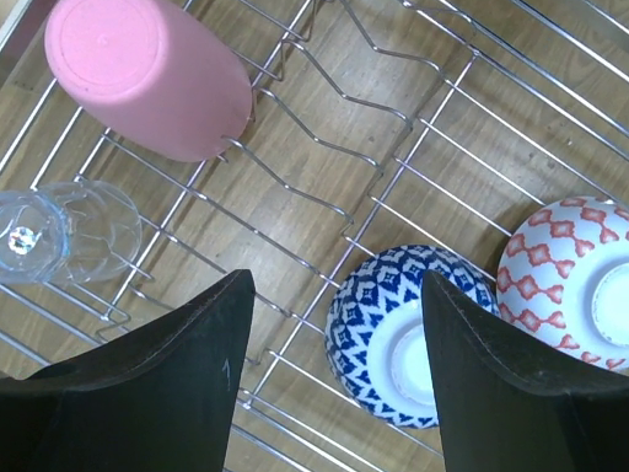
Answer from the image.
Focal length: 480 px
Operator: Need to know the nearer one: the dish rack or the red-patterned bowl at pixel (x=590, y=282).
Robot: the red-patterned bowl
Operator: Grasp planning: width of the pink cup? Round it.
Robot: 6 centimetres
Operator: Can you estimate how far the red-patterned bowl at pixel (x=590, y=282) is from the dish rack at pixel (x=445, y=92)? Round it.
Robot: 16 centimetres
